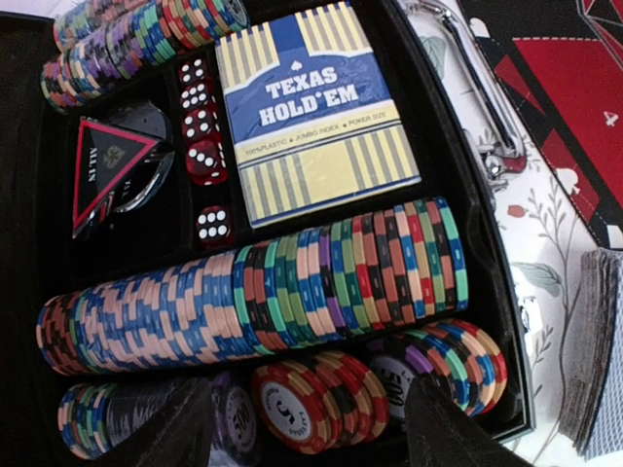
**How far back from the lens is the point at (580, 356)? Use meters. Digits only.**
0.102

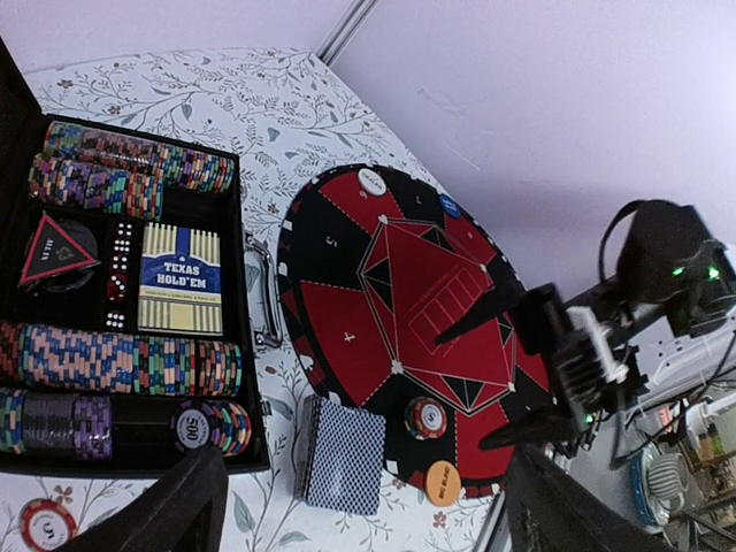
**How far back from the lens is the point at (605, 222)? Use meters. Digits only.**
0.607

